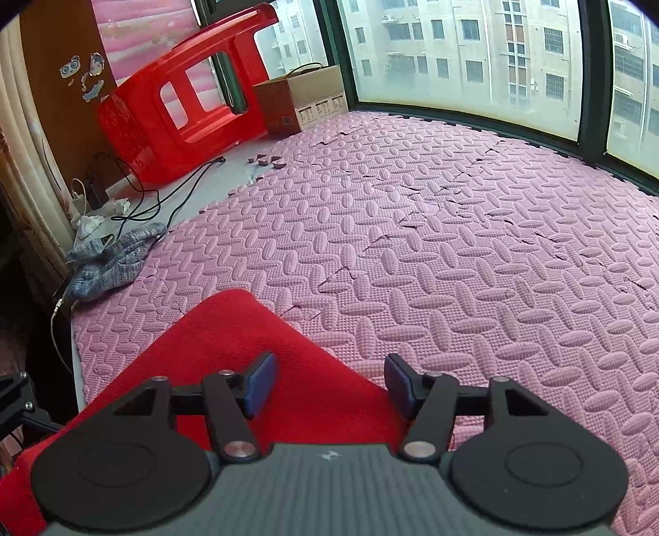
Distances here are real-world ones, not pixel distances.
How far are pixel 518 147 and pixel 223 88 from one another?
3.781 ft

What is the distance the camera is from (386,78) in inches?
23.94

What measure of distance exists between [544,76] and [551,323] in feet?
1.59

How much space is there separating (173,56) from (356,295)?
67.5 centimetres

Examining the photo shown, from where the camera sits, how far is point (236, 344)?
155mm

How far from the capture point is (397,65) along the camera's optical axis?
563mm

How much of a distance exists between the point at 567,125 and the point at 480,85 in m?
0.19

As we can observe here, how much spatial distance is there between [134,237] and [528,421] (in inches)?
17.30

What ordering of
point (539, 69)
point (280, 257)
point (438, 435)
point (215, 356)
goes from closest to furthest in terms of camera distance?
point (438, 435), point (215, 356), point (280, 257), point (539, 69)

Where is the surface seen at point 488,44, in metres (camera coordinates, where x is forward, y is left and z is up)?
(0.383, -0.301, 0.454)

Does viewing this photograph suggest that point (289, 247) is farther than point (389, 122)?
No

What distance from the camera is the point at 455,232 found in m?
0.28

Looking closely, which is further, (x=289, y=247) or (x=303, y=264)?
(x=289, y=247)

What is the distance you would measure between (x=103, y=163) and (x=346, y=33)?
2.795 feet

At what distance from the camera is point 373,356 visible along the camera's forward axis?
20.2 cm

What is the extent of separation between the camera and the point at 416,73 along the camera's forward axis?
0.55 meters

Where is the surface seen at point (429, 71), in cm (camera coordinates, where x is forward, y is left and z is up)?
(52.2, -22.0, 46.4)

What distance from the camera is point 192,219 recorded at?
422mm

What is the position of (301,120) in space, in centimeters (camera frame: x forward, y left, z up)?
(62.7, 6.2, 37.6)

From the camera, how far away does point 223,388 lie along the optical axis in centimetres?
8.4

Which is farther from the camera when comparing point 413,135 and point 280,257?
point 413,135

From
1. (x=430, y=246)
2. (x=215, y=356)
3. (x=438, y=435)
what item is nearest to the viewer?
(x=438, y=435)

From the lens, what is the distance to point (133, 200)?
0.60 metres
